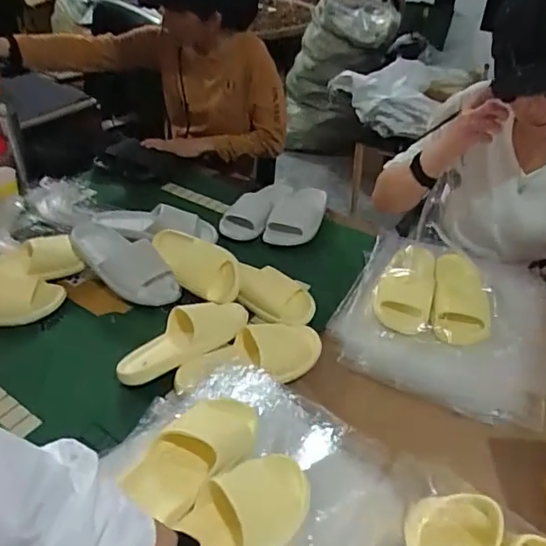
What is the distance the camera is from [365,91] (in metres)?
2.03

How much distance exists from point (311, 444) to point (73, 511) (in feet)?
1.30

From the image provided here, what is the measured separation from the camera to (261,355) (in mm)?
833

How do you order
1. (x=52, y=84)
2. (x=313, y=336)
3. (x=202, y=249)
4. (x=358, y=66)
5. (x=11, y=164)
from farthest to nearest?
1. (x=358, y=66)
2. (x=52, y=84)
3. (x=11, y=164)
4. (x=202, y=249)
5. (x=313, y=336)

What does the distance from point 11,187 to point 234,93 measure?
0.57 m

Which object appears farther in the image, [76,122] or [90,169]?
[76,122]

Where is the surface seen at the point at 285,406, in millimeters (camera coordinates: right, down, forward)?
(18, 190, 746)

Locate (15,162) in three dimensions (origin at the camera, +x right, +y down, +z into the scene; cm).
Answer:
(-61.4, -26.4, 124.9)

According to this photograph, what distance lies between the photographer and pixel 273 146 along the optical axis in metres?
1.40

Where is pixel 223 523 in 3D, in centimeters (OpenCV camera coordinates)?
(-5.8, 29.2, 61.1)

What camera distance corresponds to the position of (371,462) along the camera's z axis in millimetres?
689

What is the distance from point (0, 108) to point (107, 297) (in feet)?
1.86

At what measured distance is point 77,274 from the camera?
39.94 inches

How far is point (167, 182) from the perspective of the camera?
1.29 meters

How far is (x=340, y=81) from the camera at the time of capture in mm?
2149

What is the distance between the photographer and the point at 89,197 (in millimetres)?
1263

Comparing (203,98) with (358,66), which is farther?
(358,66)

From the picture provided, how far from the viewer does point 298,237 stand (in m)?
1.11

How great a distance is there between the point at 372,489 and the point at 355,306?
1.184ft

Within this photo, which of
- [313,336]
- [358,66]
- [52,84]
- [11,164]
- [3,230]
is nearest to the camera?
[313,336]

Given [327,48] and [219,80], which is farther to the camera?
[327,48]

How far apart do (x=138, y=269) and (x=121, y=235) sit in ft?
0.39

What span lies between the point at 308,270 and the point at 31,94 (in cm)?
94.5
